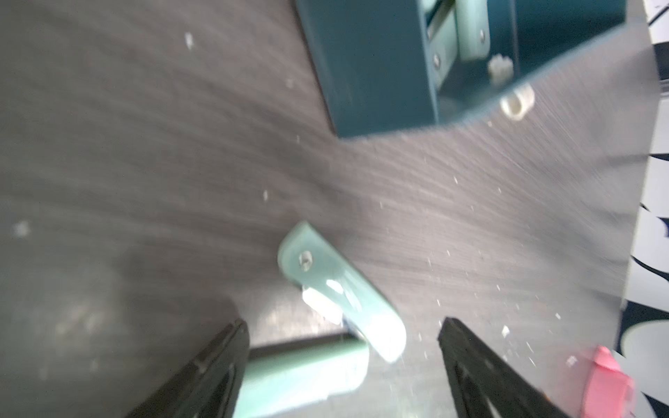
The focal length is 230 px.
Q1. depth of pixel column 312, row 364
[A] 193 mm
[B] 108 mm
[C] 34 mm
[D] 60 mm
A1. B

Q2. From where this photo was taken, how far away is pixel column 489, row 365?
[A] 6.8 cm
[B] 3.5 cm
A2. A

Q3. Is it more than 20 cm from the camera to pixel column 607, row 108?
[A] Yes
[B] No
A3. A

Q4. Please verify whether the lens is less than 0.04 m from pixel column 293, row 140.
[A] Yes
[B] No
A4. B

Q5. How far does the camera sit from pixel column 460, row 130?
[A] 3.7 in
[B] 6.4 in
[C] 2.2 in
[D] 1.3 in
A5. B

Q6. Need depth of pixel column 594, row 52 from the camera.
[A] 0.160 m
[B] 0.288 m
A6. B

